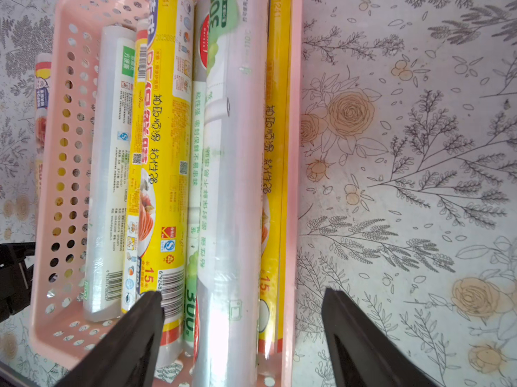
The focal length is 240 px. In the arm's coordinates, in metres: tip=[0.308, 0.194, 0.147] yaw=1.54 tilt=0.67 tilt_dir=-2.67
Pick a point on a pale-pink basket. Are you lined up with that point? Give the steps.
Pale-pink basket: pixel (46, 170)
Where the gripper would land, going straight down: (285, 257)
Gap right in the image ≈ -0.251 m
Gap up in the image ≈ 0.069 m
Image right, in the arm's axes = (cos(yaw), sin(yaw)) = (cos(1.54), sin(1.54)) = (0.031, 1.000)
Image up, in the arm's axes = (-sin(yaw), cos(yaw)) = (-1.000, 0.031)
Move = gap right × image right + gap up × image up = -0.251 × (0.031, 1.000) + 0.069 × (-1.000, 0.031) = (-0.077, -0.249) m
Goal = tip + move = (0.308, 0.194) + (-0.077, -0.249) = (0.231, -0.055) m
Length of the move = √((-0.077)² + (-0.249)²) = 0.261 m
Lined up (within 0.02 m)? 0.261 ≥ 0.02, so no
